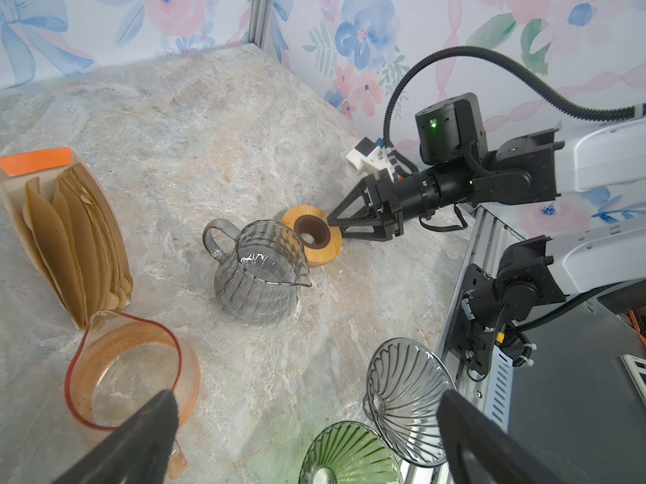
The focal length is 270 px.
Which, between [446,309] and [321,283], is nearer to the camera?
[321,283]

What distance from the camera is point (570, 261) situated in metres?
0.339

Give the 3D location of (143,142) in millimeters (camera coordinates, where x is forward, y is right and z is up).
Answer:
(423, -288, 149)

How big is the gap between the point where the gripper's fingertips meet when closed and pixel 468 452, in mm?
49

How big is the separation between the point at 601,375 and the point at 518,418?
0.839ft

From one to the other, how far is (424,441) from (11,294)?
48.9cm

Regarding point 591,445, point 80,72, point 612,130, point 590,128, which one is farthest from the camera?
point 80,72

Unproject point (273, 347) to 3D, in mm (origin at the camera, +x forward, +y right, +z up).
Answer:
(332, -63, -123)

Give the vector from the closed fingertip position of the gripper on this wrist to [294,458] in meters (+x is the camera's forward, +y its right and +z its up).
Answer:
(0.188, -0.025, -0.161)

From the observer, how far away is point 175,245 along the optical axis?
354mm

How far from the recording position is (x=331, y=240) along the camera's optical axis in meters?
0.423

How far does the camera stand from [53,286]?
9.19 inches

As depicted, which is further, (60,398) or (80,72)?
(80,72)

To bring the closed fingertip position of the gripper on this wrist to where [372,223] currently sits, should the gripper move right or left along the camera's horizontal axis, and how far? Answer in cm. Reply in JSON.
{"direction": "right", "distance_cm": 7.5}

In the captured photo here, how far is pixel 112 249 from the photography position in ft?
0.854

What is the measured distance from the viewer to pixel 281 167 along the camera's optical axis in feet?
1.677

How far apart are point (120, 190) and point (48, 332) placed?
7.40 inches

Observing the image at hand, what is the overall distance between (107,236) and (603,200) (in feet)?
2.753

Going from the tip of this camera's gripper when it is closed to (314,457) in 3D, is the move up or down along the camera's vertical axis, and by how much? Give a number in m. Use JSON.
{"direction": "down", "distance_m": 0.129}

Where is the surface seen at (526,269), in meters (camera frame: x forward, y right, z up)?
(0.371, 0.268, -0.034)

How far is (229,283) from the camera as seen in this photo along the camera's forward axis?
31.0 cm

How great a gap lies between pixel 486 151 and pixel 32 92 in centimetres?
66.1

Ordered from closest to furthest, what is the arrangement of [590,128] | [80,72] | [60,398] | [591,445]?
[60,398], [590,128], [591,445], [80,72]

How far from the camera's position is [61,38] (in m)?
0.425

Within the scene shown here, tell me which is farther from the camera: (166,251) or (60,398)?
(166,251)

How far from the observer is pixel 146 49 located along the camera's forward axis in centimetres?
54.7

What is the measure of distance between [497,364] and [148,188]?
596 millimetres
